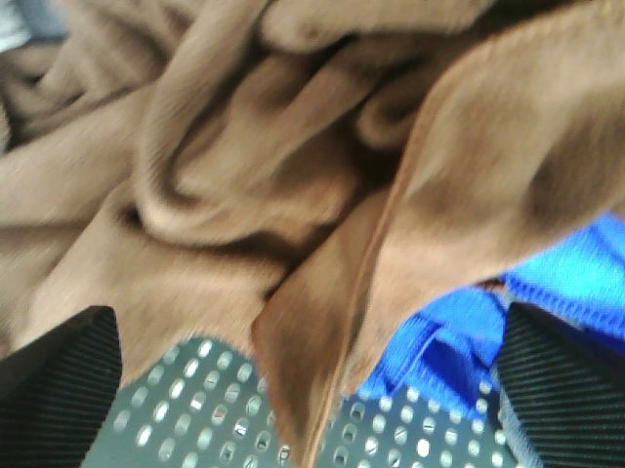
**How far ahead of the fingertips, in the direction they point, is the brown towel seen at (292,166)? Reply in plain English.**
The brown towel seen at (292,166) is 25 mm ahead.

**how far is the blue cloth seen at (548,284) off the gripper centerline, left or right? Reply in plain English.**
82 mm to the right, roughly.

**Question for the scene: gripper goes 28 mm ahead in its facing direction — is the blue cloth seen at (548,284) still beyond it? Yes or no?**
Yes.

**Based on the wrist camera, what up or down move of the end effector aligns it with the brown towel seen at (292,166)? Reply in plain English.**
Offset is 38 mm up.

